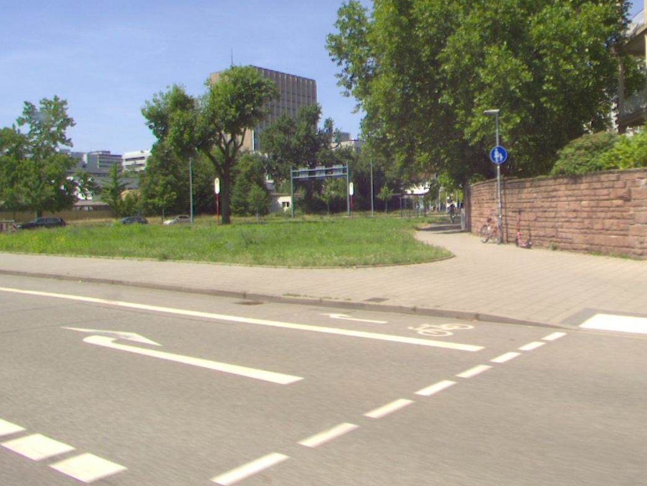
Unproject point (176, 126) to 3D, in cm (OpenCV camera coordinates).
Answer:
(-963, -754, 4244)

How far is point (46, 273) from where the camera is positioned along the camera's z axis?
17.7 meters

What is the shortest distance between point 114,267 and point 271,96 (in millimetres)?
28561

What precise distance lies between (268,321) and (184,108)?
37.3 m

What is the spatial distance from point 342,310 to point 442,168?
3417 cm

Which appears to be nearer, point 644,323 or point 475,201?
point 644,323

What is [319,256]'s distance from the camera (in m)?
17.6

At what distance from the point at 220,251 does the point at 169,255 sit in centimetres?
203

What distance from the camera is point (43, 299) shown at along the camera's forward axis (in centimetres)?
1269

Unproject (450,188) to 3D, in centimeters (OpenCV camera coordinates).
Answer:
(859, -354, 4027)

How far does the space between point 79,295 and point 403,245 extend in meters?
11.7

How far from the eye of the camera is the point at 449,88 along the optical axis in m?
28.1

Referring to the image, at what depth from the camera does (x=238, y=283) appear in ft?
44.4

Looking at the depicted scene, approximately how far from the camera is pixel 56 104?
7901 centimetres

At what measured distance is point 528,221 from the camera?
19537mm

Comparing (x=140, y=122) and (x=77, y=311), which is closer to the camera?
(x=77, y=311)

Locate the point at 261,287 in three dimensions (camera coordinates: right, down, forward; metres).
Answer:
(-1.18, 0.85, 12.72)

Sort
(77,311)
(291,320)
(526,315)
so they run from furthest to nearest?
(77,311), (291,320), (526,315)

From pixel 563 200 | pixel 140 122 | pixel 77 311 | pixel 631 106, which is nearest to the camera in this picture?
pixel 77 311

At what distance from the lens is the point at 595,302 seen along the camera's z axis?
30.7ft

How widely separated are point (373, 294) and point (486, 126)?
1568cm

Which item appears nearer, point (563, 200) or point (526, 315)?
point (526, 315)

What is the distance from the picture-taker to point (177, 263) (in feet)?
59.5
